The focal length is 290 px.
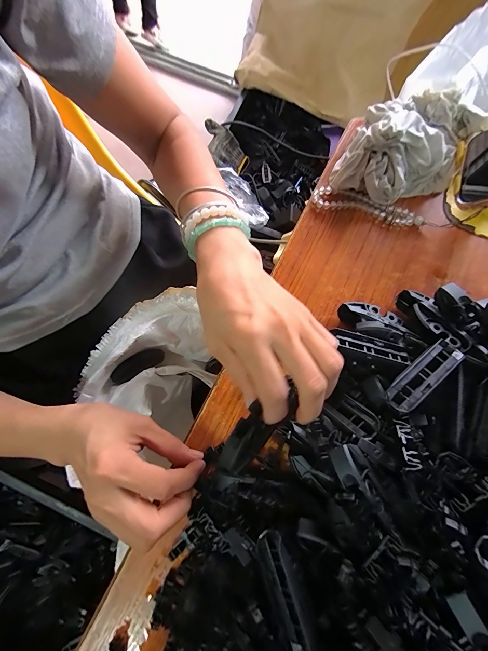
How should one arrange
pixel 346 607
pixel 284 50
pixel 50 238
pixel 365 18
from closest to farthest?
pixel 346 607, pixel 50 238, pixel 365 18, pixel 284 50

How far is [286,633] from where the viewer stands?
189mm

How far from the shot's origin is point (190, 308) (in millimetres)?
384

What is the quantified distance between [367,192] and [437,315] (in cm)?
15.0

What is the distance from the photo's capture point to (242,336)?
0.175 meters

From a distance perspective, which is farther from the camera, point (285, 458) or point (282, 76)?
point (282, 76)

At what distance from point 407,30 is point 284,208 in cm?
46.9

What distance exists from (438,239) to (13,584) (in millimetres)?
1007

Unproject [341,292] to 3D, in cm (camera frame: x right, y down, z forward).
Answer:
(9.6, -3.2, 28.8)

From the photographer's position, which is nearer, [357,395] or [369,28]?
[357,395]

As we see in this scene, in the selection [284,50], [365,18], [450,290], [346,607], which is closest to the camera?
[346,607]

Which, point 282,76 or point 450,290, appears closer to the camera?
point 450,290

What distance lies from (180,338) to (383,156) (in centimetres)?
31.1

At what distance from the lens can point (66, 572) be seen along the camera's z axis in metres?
0.628

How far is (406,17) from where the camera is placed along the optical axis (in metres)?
0.621

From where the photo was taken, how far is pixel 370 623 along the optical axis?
0.172m

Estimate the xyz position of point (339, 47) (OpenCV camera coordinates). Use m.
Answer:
(0.217, -0.633, 0.666)

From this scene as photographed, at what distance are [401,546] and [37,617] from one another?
0.831m

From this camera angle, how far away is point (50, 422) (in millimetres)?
240

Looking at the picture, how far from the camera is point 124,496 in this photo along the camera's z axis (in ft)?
0.637

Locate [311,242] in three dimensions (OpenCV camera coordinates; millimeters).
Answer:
(70, -86, 304)

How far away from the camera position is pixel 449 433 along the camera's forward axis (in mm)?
211

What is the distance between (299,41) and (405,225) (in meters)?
0.732
